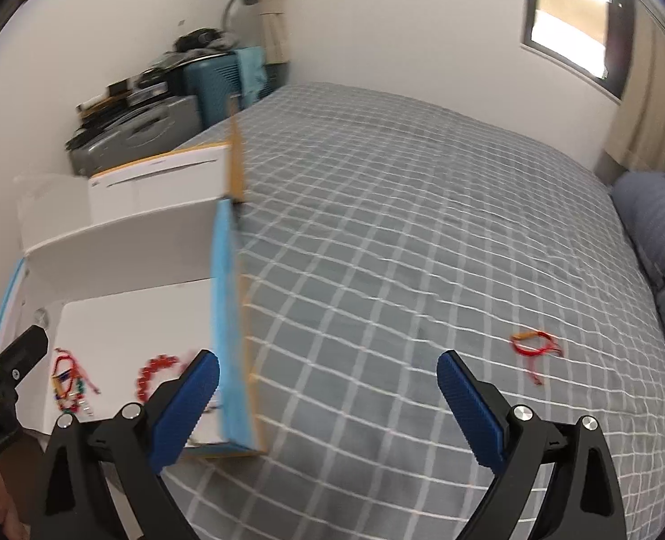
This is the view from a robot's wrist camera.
1. Please report the distance between the lens and the spot at pixel x=313, y=83. Use m. Use a full sentence.
The z-distance from the camera to the spot at pixel x=313, y=83 is 0.988 m.
2. Compute the depth of the spot at pixel x=254, y=454 in camera coordinates. Use m. Use a full sentence.
Relative to the camera, the spot at pixel x=254, y=454 sits at a depth of 0.202 m.
3. For this photo, is the spot at pixel x=236, y=99 or the spot at pixel x=122, y=423 closer to the camera? Use a full sentence.
Weighing the spot at pixel x=236, y=99 against the spot at pixel x=122, y=423 for camera distance, the nearer is the spot at pixel x=122, y=423.
4. closer to camera: the spot at pixel x=278, y=324 or the spot at pixel x=394, y=87? Use a full sentence.
Of the two, the spot at pixel x=278, y=324 and the spot at pixel x=394, y=87, the one nearest the camera is the spot at pixel x=278, y=324.
5. What's the 3D distance the spot at pixel x=122, y=423 to the spot at pixel x=236, y=99, in m? Use a full sentence.
Measured in 3D, the distance from the spot at pixel x=122, y=423 to the spot at pixel x=236, y=99 is 1.103 m.
6. Guess how far the spot at pixel x=202, y=75 is from the lens. Use m. Use a full sentence.
The camera sees the spot at pixel x=202, y=75 at a depth of 0.691 m.
7. In three-dimensional space, how far apart are the spot at pixel x=202, y=75 and the spot at pixel x=394, y=87, in m? Use a full sentence.
The spot at pixel x=202, y=75 and the spot at pixel x=394, y=87 sit about 0.734 m from each other.
